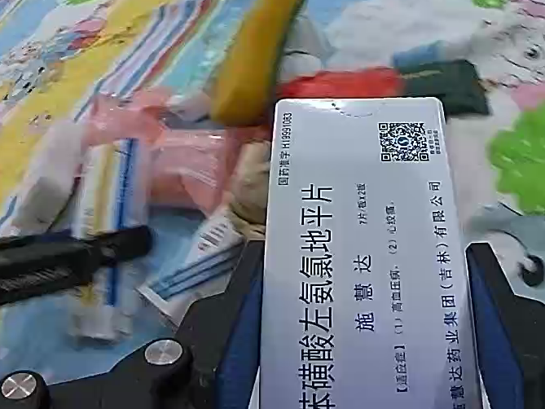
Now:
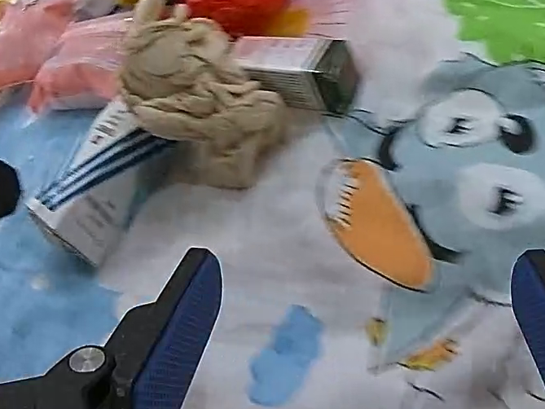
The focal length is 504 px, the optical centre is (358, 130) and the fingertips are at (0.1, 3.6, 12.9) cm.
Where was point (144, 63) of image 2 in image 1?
[253, 197]
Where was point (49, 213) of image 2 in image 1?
[163, 302]
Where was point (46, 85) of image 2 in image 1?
[144, 185]
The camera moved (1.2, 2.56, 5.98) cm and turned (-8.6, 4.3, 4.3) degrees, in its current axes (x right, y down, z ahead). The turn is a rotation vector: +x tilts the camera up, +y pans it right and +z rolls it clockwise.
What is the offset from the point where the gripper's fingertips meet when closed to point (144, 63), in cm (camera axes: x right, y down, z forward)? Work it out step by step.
In image 1: (253, 197)
Lens distortion: too large to triangulate
Estimated depth ≈ 16.8 cm
Right of the camera ≈ -7.7 cm
Down from the camera ≈ -2.4 cm
From the fingertips = (right, down, depth) − fingertips = (-7.7, -2.4, 16.8) − (0.1, 3.6, 12.9) = (-7.8, -6.0, 3.9) cm
Between the fingers? no
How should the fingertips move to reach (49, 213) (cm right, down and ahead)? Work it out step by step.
In image 1: (163, 302)
Lens distortion: too large to triangulate
Estimated depth ≈ 16.4 cm
Right of the camera ≈ -11.8 cm
Down from the camera ≈ 3.2 cm
From the fingertips = (right, down, depth) − fingertips = (-11.8, 3.2, 16.4) − (0.1, 3.6, 12.9) = (-11.9, -0.4, 3.5) cm
Between the fingers? no
